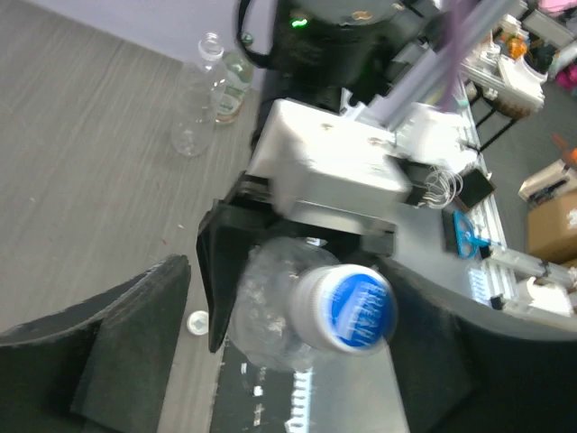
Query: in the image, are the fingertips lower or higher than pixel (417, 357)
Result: Higher.
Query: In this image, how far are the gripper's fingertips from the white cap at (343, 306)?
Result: 4.2 cm.
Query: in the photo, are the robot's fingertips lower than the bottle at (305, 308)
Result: No.
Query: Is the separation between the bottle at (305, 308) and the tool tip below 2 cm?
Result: No.
